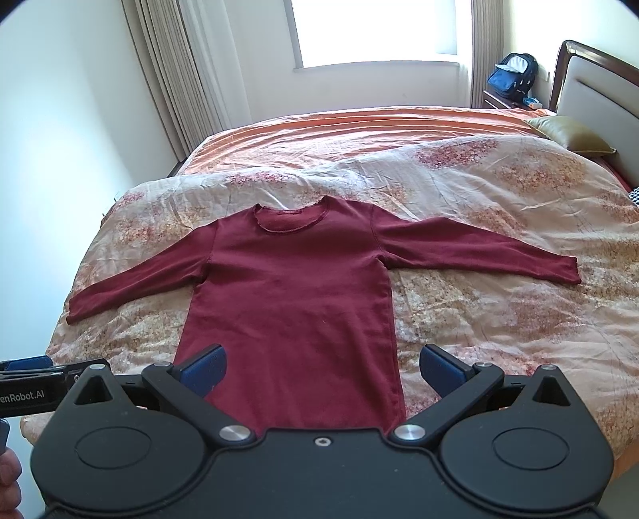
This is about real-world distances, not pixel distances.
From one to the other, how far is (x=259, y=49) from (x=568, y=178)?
247.3 cm

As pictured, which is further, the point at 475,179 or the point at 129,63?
the point at 129,63

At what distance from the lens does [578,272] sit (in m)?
0.475

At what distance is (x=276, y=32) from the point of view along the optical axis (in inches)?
73.31

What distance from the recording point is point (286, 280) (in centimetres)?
58.0

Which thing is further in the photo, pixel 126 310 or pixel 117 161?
pixel 117 161

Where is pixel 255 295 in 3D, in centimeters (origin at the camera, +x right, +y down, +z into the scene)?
(-12.9, 3.7, 56.5)

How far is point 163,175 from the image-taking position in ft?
7.550

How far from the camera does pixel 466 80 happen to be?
81.11 inches

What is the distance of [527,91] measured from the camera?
60.88 inches

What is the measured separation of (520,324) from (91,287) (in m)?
0.971

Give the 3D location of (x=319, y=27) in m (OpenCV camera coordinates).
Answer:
(-0.029, -2.142, 1.915)

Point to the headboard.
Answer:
(599, 96)

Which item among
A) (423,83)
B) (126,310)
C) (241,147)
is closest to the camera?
(126,310)

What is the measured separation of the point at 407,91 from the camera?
2.277 meters

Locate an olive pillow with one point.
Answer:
(567, 134)

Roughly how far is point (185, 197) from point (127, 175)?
159.1 centimetres

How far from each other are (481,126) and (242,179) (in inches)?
45.85

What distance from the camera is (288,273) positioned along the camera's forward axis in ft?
1.936

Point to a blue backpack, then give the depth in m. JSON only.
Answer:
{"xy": [512, 74], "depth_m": 1.503}
